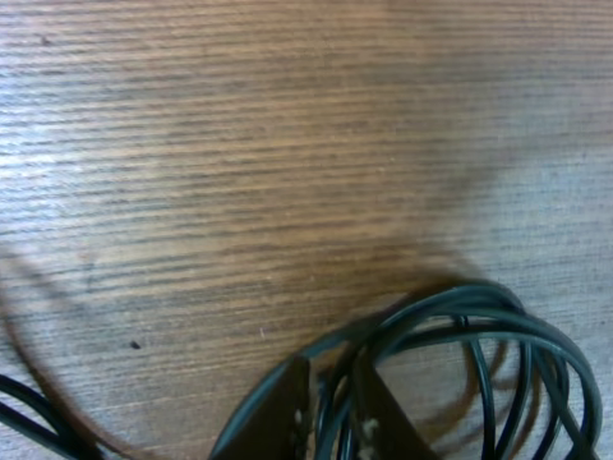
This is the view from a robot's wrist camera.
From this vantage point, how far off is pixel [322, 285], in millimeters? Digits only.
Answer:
122
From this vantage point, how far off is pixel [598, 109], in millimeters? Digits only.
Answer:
122
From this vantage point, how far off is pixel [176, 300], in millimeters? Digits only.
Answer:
118
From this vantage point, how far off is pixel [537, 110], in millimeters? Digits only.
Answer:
120
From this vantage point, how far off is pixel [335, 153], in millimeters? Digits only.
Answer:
116
